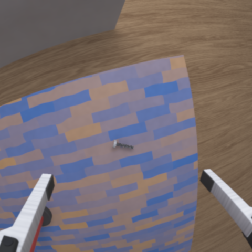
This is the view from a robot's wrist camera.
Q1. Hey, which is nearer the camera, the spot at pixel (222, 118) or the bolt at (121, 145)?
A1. bolt at (121, 145)

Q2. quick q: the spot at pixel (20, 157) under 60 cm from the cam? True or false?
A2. true

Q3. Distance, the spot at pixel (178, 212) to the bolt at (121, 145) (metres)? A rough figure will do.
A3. 0.33

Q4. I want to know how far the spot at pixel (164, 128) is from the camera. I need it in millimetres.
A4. 417

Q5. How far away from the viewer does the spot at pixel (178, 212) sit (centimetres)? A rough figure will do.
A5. 50

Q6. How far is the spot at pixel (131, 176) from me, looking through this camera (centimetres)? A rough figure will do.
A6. 43

